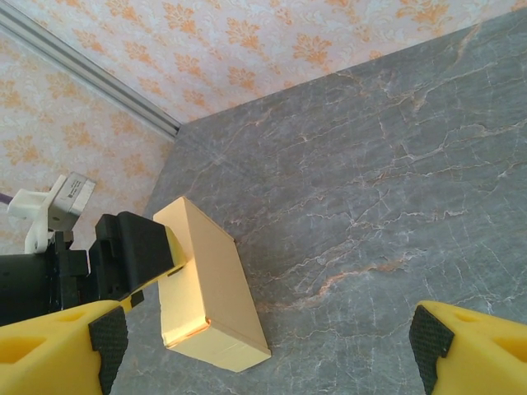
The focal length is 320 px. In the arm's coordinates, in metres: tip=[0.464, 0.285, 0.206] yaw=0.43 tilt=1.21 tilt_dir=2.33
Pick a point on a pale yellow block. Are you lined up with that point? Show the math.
Pale yellow block: at (211, 325)
Spot straight below the gripper: (455, 377)
Error right in the image ≈ -0.132 m
Error up in the image ≈ 0.036 m
Image right, in the arm's axes = (cos(yaw), sin(yaw)) = (cos(0.43), sin(0.43)) = (0.909, 0.417)
Image up, in the arm's axes = (-sin(yaw), cos(yaw)) = (-0.417, 0.909)
Move = error right · image right + error up · image up = -0.132 · (0.909, 0.417) + 0.036 · (-0.417, 0.909) = (-0.135, -0.022) m
Target = tip + move = (0.464, 0.285) + (-0.135, -0.022) = (0.329, 0.263) m
Length of the move = √((-0.135)² + (-0.022)²) = 0.137 m
Lined up (within 0.02 m)? 0.137 ≥ 0.02, so no
